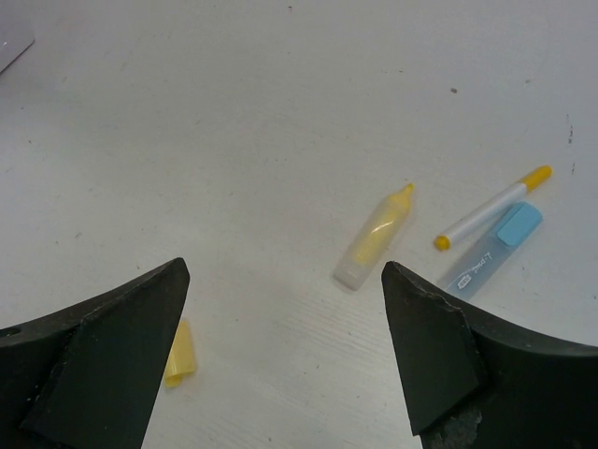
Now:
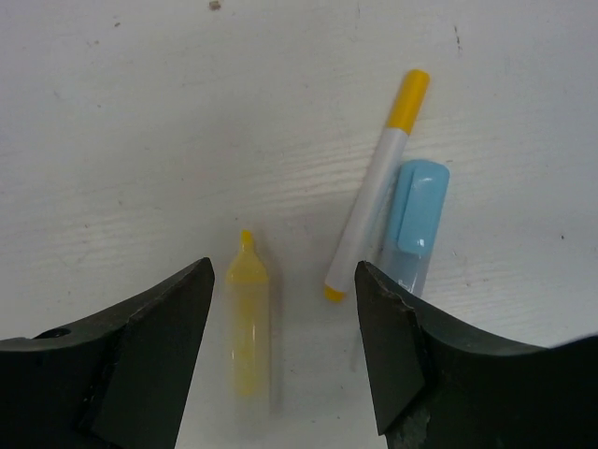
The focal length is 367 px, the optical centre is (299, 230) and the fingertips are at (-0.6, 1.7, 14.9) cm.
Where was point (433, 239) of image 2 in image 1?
[521, 241]
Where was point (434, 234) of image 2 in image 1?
[523, 239]
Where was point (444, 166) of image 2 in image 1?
[540, 213]
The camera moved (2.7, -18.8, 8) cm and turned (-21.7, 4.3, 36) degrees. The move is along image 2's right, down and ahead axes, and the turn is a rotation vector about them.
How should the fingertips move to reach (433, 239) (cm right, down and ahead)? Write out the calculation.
Same point in image 1: (521, 241)
Lens distortion: small
Without the rotation = (521, 241) rotated by (21.7, -4.3, -36) degrees = (429, -34)
Shift in y = -34 - 239 = -273 px
Pixels from centre = -34 - 230 = -264 px
Depth = (focal length · move down - pixels from centre · move ahead) / shift = (367 · (-18.8) - (-264) · 8) / (-273) = (-6899.6 - (-2112)) / (-273) = -4787.6 / (-273) = 17.5 cm
Right of the camera = (x - centre x) · depth / focal length = (433 - 299) · 17.5 / 367 = 6.4 cm
Down from the camera = (y - centre y) · depth / focal length = (239 - 230) · 17.5 / 367 = 0.4 cm
Offset = (right, down, depth) - fingertips = (6.4, 0.4, 17.5) - (-0.6, 1.7, 14.9) = (7.0, -1.3, 2.6) cm
Would the fingertips close on that exact spot? no
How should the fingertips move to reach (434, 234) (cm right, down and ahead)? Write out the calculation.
Same point in image 1: (523, 239)
Lens distortion: small
Without the rotation = (523, 239) rotated by (21.7, -4.3, -36) degrees = (430, -37)
Shift in y = -37 - 234 = -271 px
Pixels from centre = -37 - 230 = -267 px
Depth = (focal length · move down - pixels from centre · move ahead) / shift = (367 · (-18.8) - (-267) · 8) / (-271) = (-6899.6 - (-2136)) / (-271) = -4763.6 / (-271) = 17.6 cm
Right of the camera = (x - centre x) · depth / focal length = (434 - 299) · 17.6 / 367 = 6.5 cm
Down from the camera = (y - centre y) · depth / focal length = (234 - 230) · 17.6 / 367 = 0.2 cm
Offset = (right, down, depth) - fingertips = (6.5, 0.2, 17.6) - (-0.6, 1.7, 14.9) = (7.1, -1.5, 2.7) cm
Would the fingertips close on that exact spot? no
